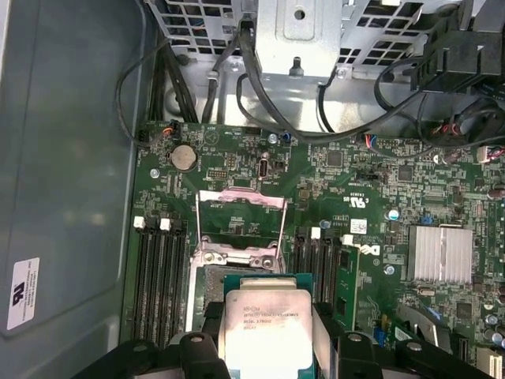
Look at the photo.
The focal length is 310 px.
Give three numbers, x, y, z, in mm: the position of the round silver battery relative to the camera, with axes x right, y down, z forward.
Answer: (-54, -29, 252)
